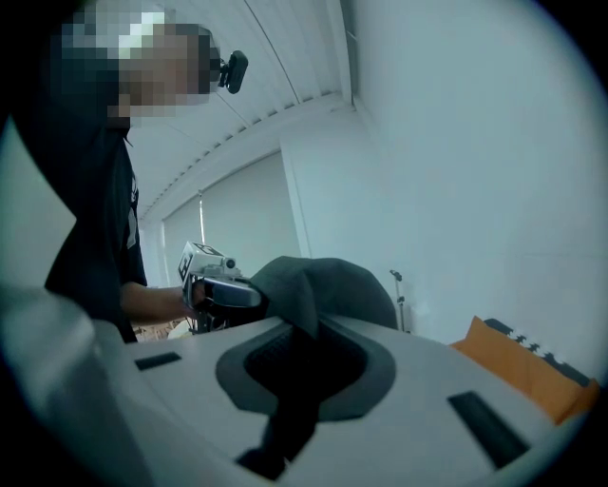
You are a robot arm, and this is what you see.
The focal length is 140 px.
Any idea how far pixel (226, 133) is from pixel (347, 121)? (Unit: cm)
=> 152.9 cm
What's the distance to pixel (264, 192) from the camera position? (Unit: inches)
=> 67.4 in
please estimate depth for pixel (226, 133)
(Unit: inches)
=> 58.8 in
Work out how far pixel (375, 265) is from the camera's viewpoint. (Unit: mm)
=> 1196 mm
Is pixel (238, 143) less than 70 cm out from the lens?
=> no
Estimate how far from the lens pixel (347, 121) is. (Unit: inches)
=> 50.8 in
